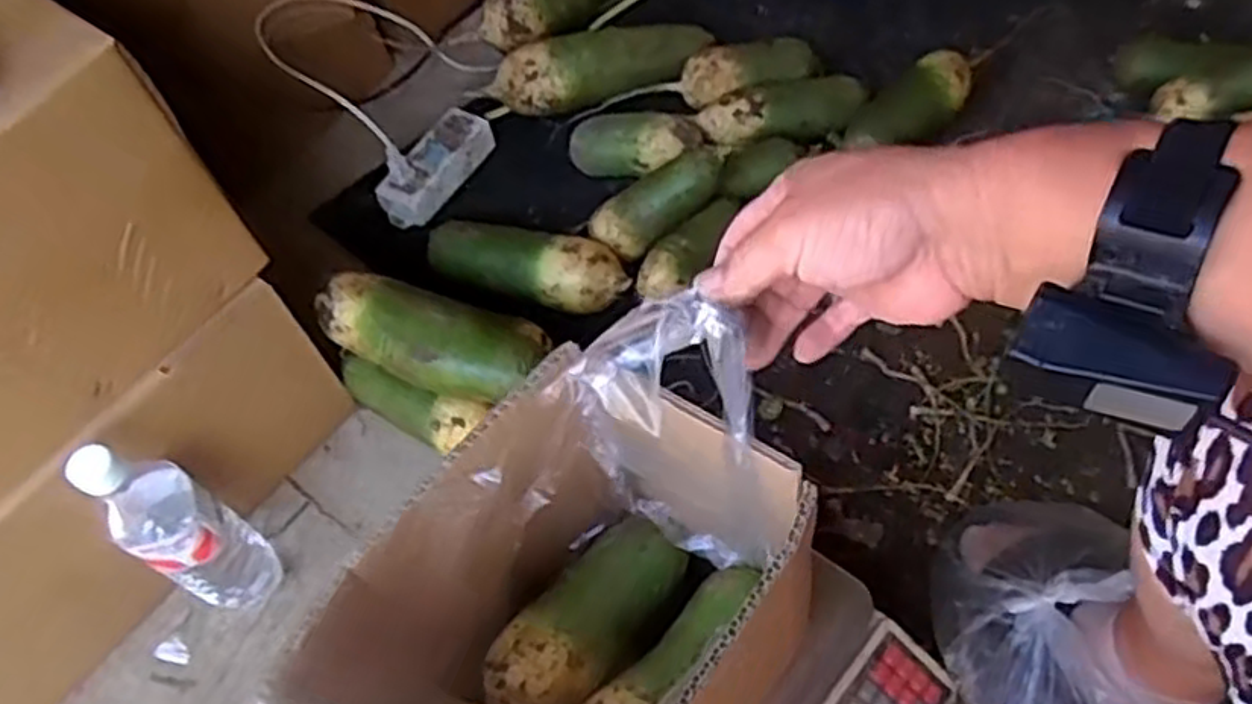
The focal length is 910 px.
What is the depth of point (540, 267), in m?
0.850
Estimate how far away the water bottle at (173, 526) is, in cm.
70.3
